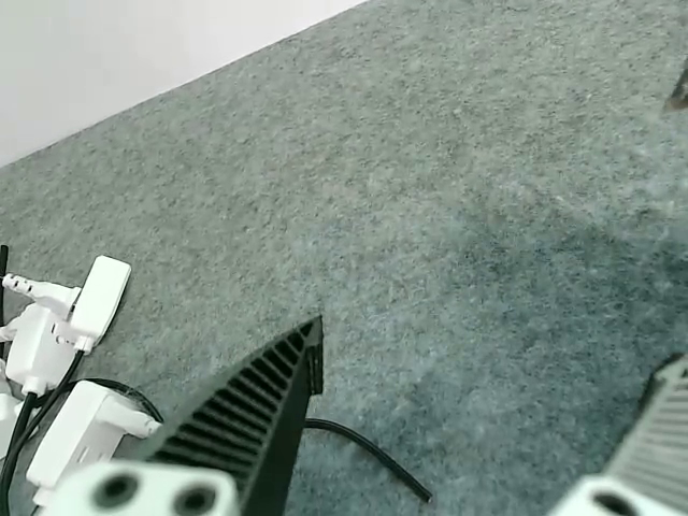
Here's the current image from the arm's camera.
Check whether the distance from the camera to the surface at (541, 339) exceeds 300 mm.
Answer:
no
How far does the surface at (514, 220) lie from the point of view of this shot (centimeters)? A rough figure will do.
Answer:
24 cm, roughly.
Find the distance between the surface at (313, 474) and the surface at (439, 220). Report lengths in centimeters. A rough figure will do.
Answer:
~14 cm
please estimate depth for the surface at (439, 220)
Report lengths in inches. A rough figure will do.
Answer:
It's about 10 in away.
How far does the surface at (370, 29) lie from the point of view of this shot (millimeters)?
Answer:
Somewhere near 383 mm.
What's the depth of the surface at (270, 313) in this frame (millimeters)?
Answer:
I'd say 260 mm.
